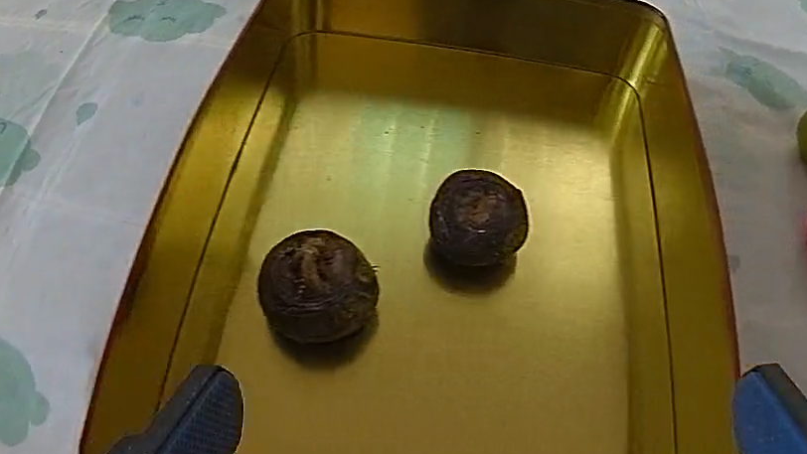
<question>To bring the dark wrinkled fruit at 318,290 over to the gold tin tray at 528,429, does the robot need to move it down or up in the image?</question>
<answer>down</answer>
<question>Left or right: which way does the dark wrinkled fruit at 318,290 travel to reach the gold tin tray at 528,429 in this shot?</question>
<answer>right</answer>
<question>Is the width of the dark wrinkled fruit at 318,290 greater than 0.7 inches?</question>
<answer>yes</answer>
